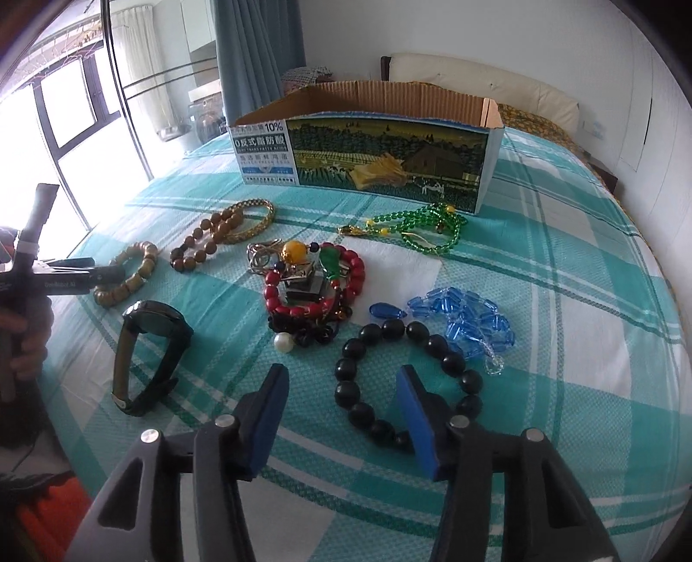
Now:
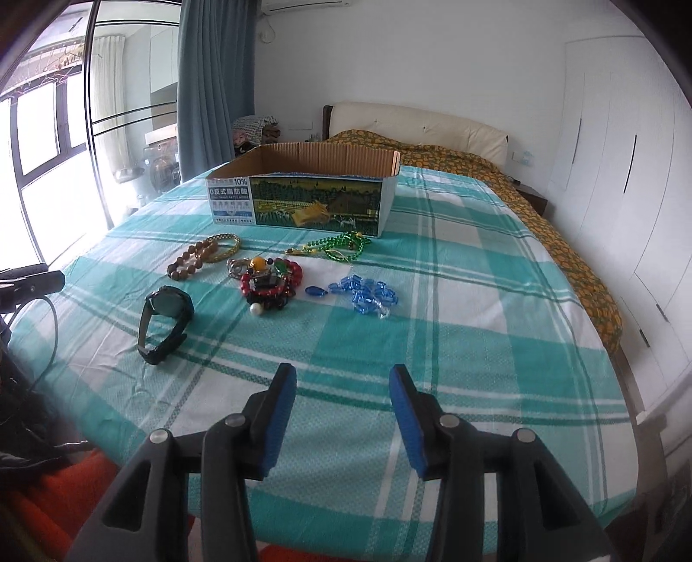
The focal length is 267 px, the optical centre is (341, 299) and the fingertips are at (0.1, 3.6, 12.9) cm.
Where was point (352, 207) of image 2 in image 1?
[441, 167]
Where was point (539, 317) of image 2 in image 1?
[655, 368]
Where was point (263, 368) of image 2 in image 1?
[288, 459]
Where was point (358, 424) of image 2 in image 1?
out of view
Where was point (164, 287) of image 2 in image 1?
[145, 302]
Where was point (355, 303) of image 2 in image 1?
[451, 342]
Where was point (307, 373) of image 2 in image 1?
[360, 477]
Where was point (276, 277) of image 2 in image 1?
[321, 280]
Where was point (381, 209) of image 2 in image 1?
[483, 174]
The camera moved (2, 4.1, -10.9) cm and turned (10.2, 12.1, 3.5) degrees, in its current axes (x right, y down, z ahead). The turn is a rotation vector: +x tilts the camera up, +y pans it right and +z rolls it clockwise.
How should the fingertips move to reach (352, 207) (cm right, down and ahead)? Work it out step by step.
Match in image 1: (441, 167)
Lens distortion: too large to triangulate
Depth: about 33.2 cm
Right of the camera: about 1.4 cm
Down from the camera: about -11.9 cm
From the fingertips = (right, down, depth) - fingertips = (1.4, -11.9, 33.2) - (0.1, 3.6, 12.9) = (1.3, -15.5, 20.3) cm
Between the fingers? no
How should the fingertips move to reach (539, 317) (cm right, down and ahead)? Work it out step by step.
Match in image 1: (655, 368)
Lens distortion: too large to triangulate
Depth: about 23.9 cm
Right of the camera: about 22.4 cm
Down from the camera: about 2.0 cm
From the fingertips = (right, down, depth) - fingertips = (22.4, 2.0, 23.9) - (0.1, 3.6, 12.9) = (22.3, -1.6, 11.0) cm
Between the fingers? no
